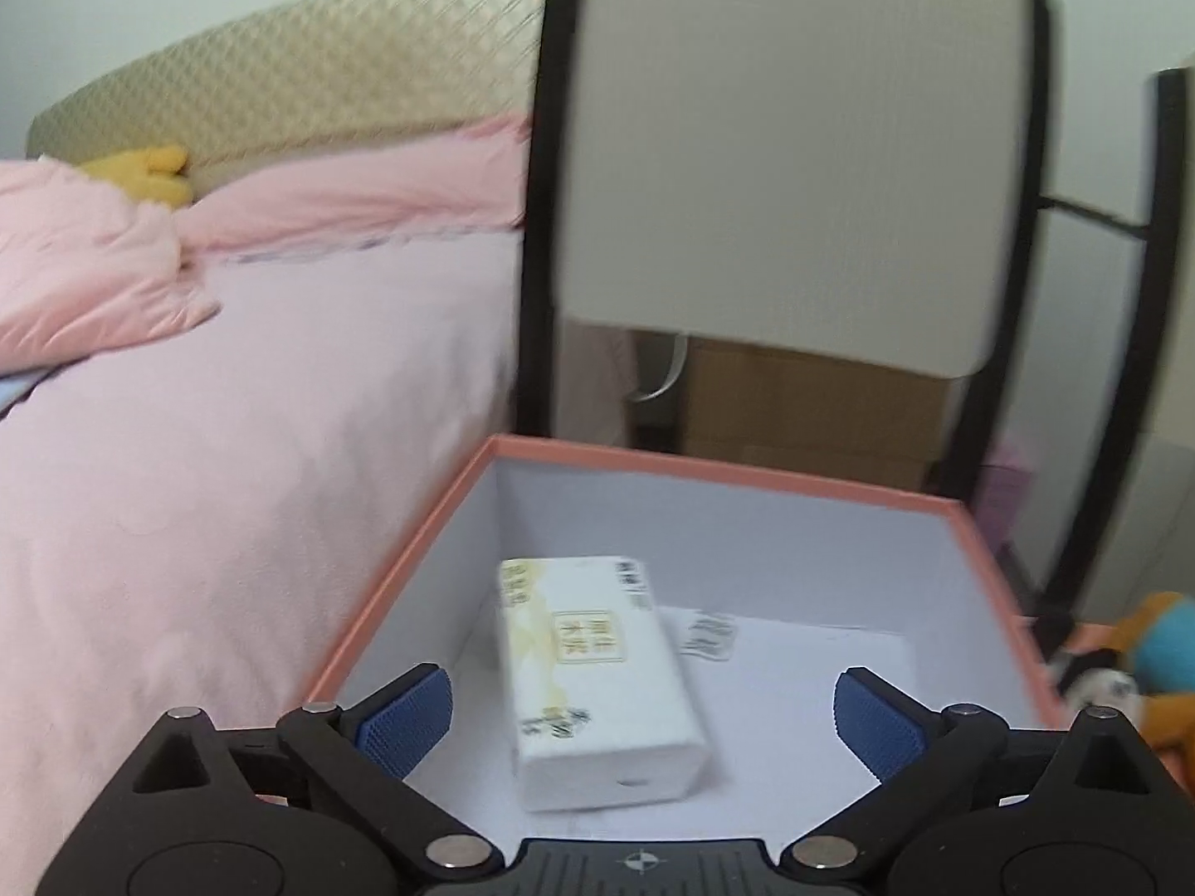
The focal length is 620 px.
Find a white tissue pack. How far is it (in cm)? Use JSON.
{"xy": [602, 681], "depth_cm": 28.8}
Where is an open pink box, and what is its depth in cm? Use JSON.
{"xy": [399, 561], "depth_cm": 27.3}
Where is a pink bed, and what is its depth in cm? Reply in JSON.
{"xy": [233, 465], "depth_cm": 23.4}
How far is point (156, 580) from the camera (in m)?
0.178
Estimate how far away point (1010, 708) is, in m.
0.258
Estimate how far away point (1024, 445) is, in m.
1.076
